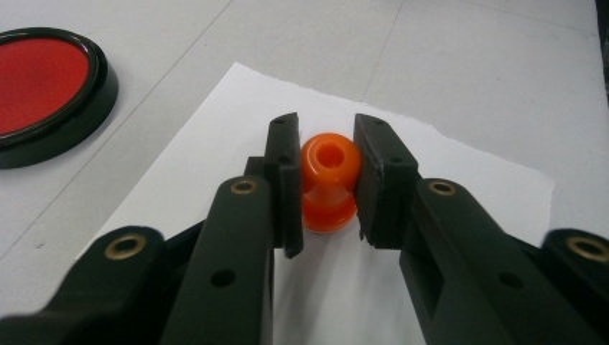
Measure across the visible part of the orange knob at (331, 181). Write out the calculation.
True span ≈ 3.3 cm
Edges: (331, 134), (331, 232)
Span in pixels = 232 - 134 = 98 px
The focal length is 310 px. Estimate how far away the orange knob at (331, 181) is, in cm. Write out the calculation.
Depth = focal length * true span / span in pixels = 310 * 3.3 / 98 = 10.4 cm
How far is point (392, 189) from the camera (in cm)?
7.9
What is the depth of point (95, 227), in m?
0.11
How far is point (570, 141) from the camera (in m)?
0.14
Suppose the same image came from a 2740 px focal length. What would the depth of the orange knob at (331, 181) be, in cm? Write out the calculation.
Depth = focal length * true span / span in pixels = 2740 * 3.3 / 98 = 92.3 cm
